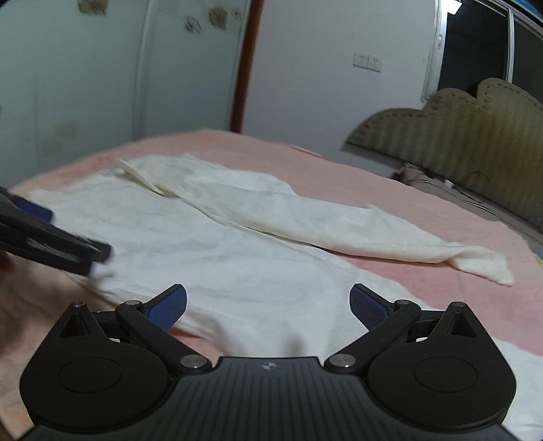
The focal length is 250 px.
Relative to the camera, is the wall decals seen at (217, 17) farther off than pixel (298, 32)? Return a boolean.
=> False
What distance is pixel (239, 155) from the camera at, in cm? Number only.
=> 65.4
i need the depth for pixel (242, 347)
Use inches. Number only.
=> 8.1
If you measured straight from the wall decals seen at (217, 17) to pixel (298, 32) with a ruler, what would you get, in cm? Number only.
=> 58.4
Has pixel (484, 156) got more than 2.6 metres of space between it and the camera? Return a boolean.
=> False
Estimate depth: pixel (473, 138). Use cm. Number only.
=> 110.5
